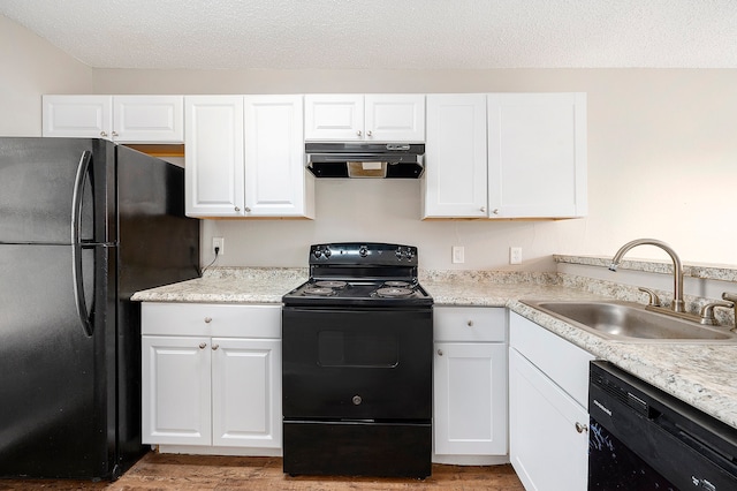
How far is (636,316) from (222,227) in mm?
2455

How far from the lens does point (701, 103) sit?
2.34 metres

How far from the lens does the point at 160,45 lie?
2127mm

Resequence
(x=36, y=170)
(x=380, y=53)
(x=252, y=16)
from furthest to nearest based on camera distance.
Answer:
(x=380, y=53), (x=252, y=16), (x=36, y=170)

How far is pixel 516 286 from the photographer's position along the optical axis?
2203mm

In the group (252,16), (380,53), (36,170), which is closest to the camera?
(36,170)

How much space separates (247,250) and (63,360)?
1128mm

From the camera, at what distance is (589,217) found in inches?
93.7

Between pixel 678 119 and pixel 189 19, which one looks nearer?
pixel 189 19

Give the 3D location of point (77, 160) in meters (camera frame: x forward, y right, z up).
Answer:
(1.54, -1.33, 0.39)

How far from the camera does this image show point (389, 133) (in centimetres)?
203

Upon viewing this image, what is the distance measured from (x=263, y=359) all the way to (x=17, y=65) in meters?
2.24

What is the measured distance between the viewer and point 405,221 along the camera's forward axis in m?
2.38

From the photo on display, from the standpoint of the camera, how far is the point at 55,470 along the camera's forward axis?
158 cm

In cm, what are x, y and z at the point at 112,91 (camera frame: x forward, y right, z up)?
(243, -184, 111)

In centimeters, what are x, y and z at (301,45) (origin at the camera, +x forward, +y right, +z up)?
(211, -42, 125)

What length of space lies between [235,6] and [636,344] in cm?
226

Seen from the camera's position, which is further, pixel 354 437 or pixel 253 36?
pixel 253 36

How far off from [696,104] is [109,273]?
375 cm

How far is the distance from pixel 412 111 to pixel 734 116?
7.50ft

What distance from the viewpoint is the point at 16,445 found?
1.58 m

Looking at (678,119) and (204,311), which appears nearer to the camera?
(204,311)

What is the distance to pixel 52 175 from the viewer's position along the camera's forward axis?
1.54 meters
